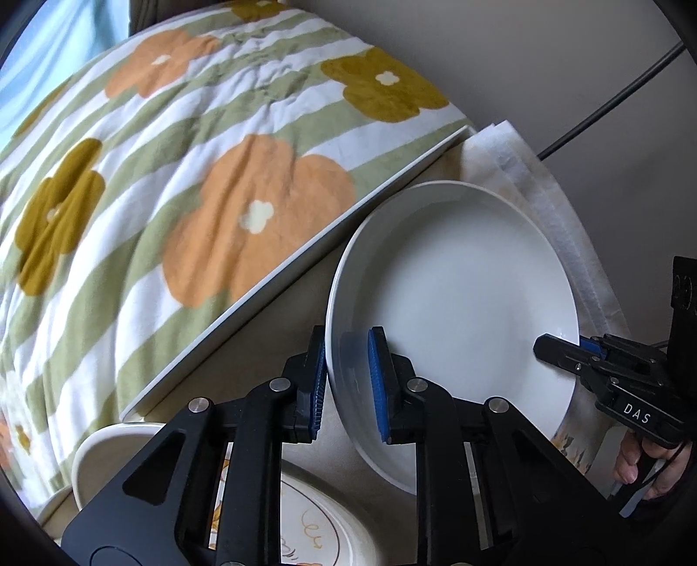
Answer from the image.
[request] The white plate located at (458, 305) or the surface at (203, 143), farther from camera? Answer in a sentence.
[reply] Of the white plate located at (458, 305) and the surface at (203, 143), the one with the larger depth is the surface at (203, 143).
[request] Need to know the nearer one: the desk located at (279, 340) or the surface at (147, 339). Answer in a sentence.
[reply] In the comparison between the desk located at (279, 340) and the surface at (147, 339), the closer to the camera is the desk located at (279, 340).
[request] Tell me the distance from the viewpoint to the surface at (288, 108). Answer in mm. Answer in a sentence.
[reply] From where the picture was taken, the surface at (288, 108) is about 403 mm away.
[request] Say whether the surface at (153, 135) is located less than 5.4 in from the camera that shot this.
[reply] No
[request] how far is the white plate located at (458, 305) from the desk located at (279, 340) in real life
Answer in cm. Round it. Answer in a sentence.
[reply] The vector from the desk located at (279, 340) to the white plate located at (458, 305) has a length of 10 cm.
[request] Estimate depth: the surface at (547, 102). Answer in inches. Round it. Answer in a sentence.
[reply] Looking through the camera, the surface at (547, 102) is about 16 in away.
